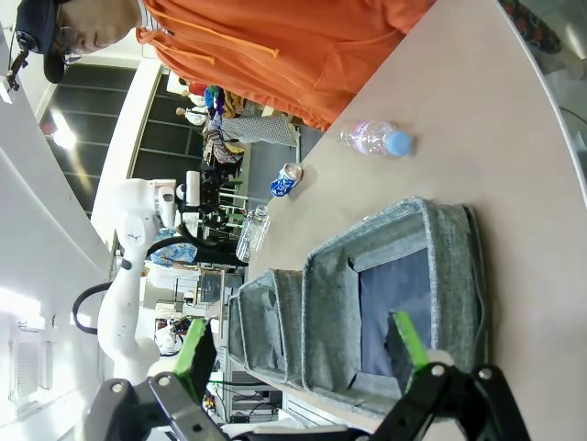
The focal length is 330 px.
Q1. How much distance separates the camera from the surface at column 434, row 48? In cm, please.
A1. Roughly 39.1 centimetres

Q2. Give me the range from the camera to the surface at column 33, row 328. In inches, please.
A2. Roughly 92.5 inches

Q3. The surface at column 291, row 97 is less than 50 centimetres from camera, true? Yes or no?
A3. No

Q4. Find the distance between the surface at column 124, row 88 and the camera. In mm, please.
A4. Roughly 5786 millimetres

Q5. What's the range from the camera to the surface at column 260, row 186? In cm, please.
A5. Roughly 490.8 centimetres

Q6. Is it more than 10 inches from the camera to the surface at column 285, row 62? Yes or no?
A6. Yes

